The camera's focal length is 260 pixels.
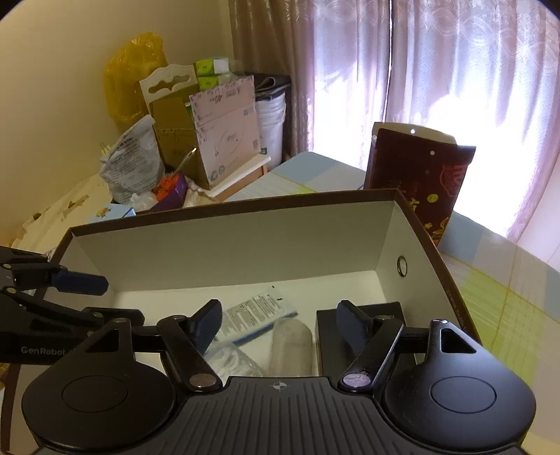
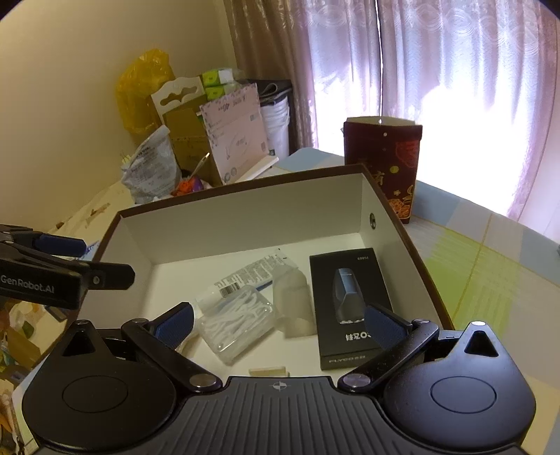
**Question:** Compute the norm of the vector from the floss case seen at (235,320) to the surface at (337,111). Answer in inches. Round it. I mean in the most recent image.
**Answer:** 54

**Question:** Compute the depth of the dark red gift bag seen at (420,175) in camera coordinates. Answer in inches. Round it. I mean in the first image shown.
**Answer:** 8

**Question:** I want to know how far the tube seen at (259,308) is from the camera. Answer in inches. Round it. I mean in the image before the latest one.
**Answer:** 11

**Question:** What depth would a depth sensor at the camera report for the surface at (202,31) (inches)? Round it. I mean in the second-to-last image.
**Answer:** 49

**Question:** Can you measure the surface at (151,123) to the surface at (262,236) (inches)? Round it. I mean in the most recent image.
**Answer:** 49

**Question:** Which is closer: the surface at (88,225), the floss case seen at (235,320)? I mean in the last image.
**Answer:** floss case seen at (235,320)

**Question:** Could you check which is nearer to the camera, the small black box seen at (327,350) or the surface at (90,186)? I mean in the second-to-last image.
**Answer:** small black box seen at (327,350)

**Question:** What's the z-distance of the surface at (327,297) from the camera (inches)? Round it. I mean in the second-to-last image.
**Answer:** 11

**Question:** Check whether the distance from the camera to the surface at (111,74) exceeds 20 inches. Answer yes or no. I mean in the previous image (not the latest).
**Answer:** Yes.

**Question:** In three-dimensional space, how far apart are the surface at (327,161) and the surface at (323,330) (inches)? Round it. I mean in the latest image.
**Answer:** 16

